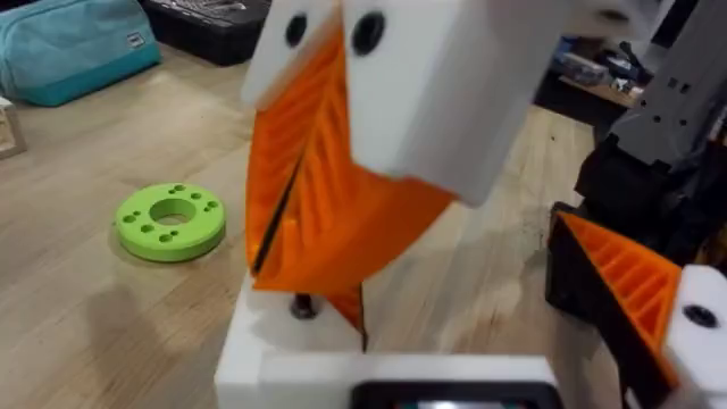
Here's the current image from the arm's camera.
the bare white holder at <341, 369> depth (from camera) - 9.5 cm
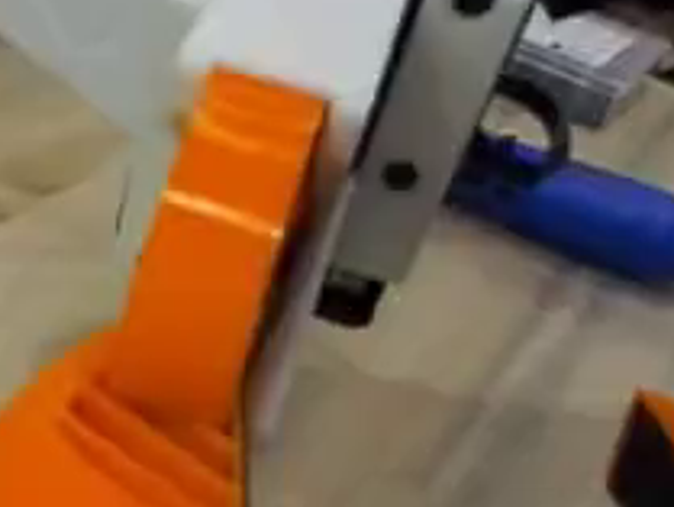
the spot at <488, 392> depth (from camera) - 53.2 cm
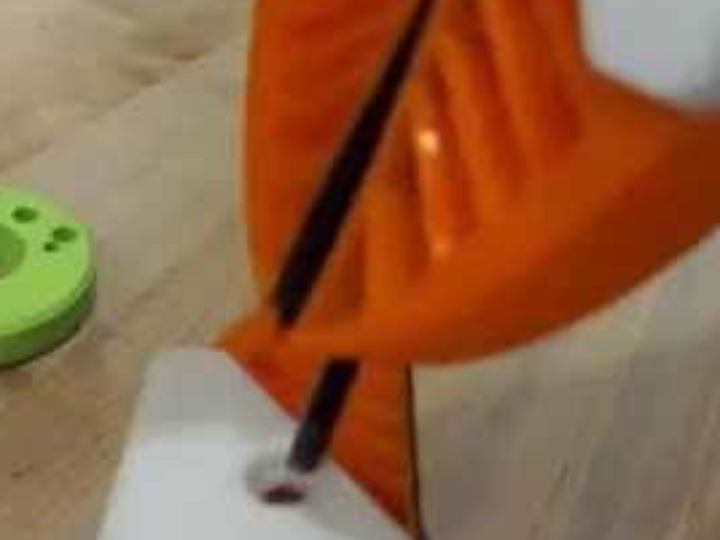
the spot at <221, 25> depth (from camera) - 59.4 cm
